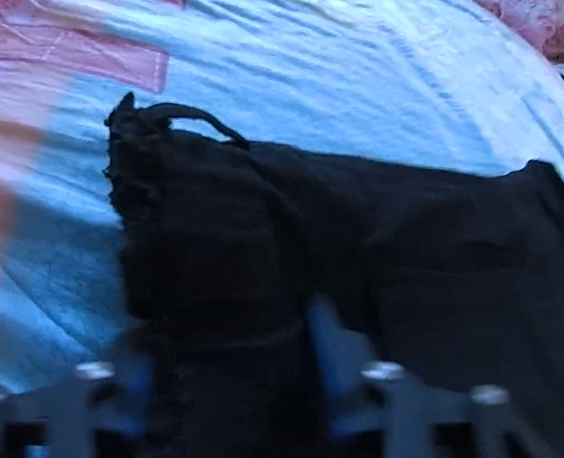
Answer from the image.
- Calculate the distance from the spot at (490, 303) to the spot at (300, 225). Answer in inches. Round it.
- Around 4 in.
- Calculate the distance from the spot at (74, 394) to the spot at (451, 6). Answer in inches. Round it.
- Around 38 in.
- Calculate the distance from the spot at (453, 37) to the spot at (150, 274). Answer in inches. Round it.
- Around 23 in.
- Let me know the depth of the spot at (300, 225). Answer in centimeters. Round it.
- I'd say 12 cm.
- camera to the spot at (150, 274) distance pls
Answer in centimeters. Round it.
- Approximately 10 cm.
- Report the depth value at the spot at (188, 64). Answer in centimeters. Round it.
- About 20 cm from the camera.
